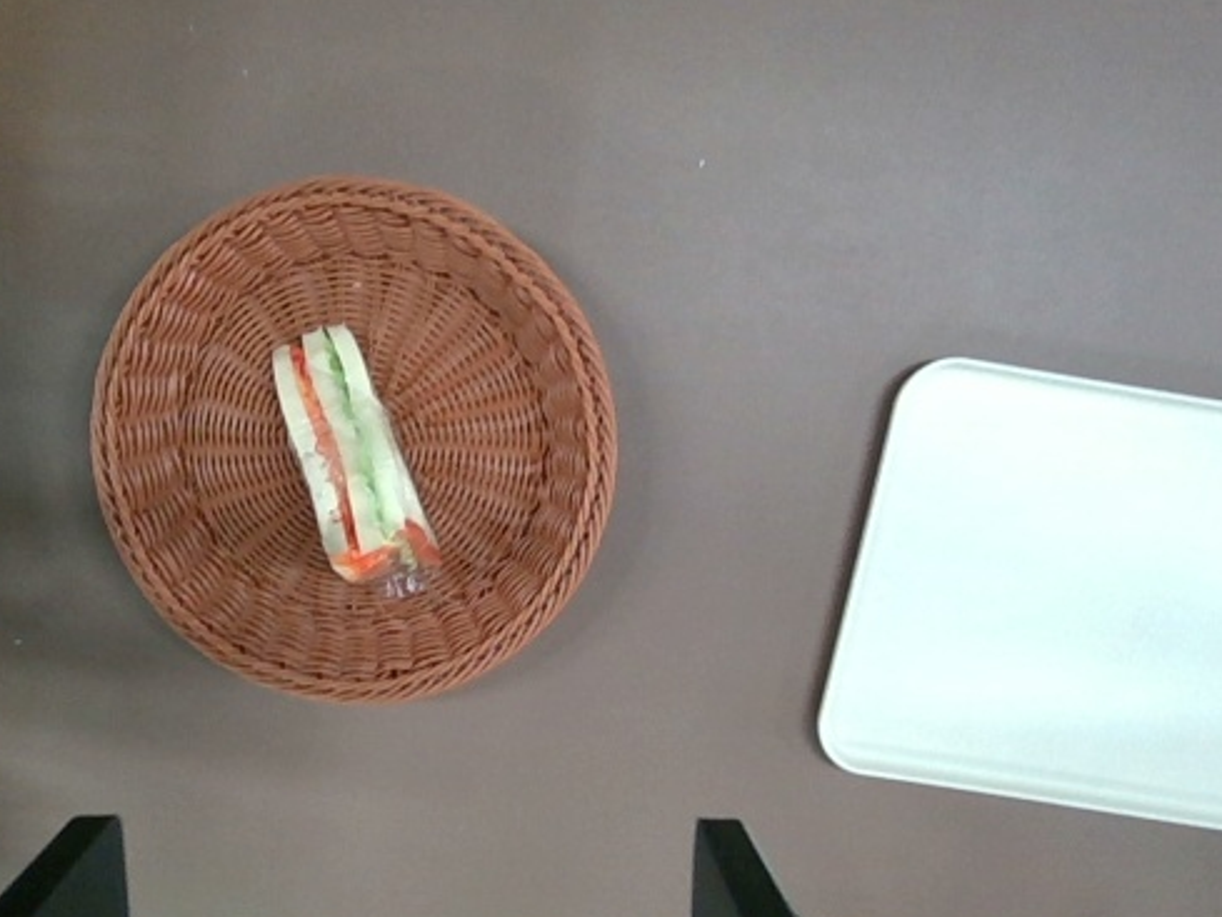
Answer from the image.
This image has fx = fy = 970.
**Question:** I want to know how far the sandwich at (351, 463) is from the round reddish-brown basket at (183, 535). Give it in centimeters. Format: JSON
**Answer:** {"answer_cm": 13.7}

**Question:** Does the round reddish-brown basket fit in 70 centimetres of space side to side? Format: JSON
**Answer:** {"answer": true}

**Question:** What's the real length of the sandwich, longest dimension (centimeters)? Format: JSON
**Answer:** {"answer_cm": 15.6}

**Question:** Does the sandwich measure less than 7.4 centimetres from side to side? Format: JSON
**Answer:** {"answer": true}

**Question:** between the sandwich and the cream tray which is further from camera
Format: JSON
**Answer:** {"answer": "cream tray"}

